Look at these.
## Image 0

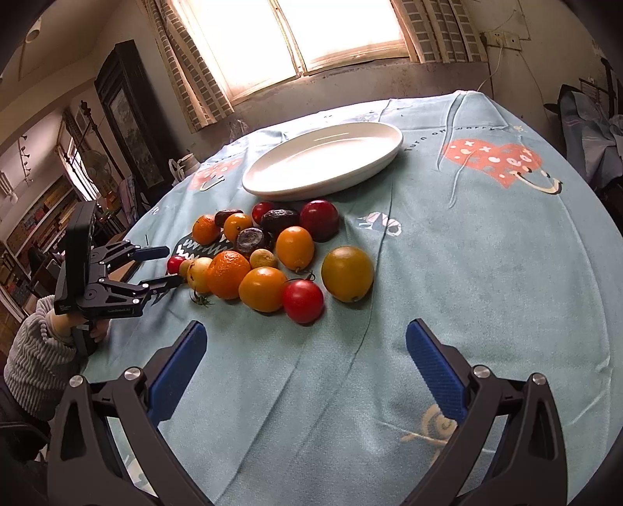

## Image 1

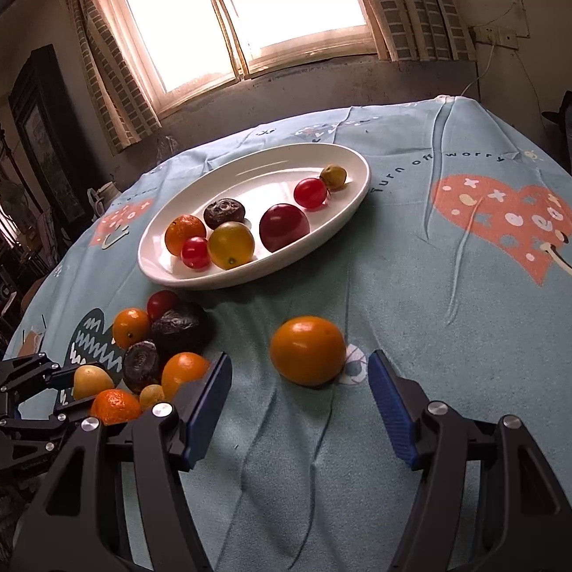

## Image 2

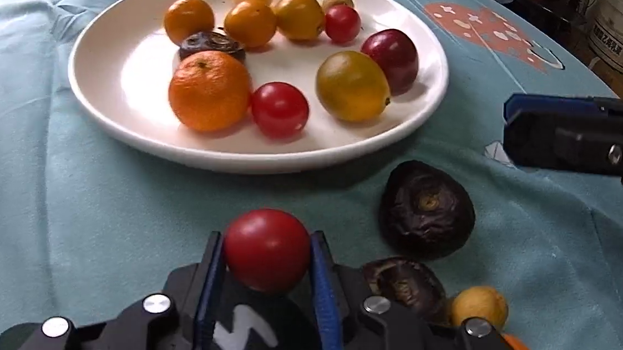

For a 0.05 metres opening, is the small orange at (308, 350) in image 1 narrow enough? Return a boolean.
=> true
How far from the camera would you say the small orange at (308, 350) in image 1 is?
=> 0.125 metres
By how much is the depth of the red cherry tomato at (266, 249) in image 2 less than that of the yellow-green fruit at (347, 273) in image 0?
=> 0.054 metres
